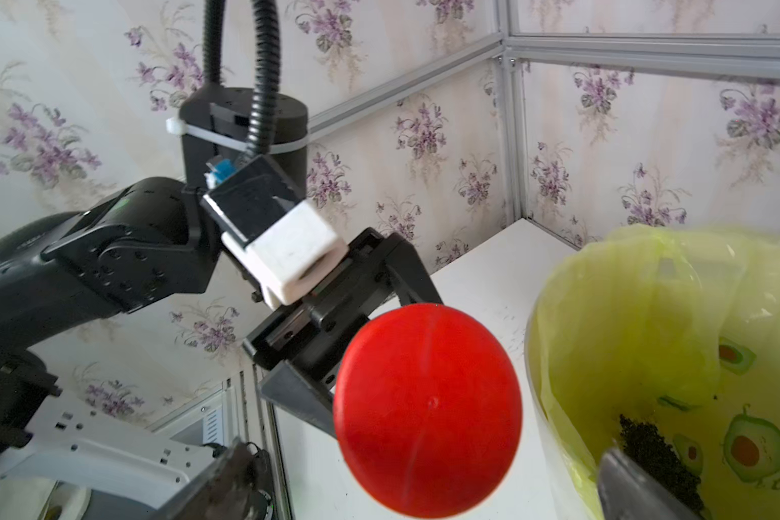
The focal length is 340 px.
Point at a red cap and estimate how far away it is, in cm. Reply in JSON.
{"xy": [428, 397], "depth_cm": 11.1}
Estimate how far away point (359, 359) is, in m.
0.114
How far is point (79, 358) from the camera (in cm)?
60.5
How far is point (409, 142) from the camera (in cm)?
70.6
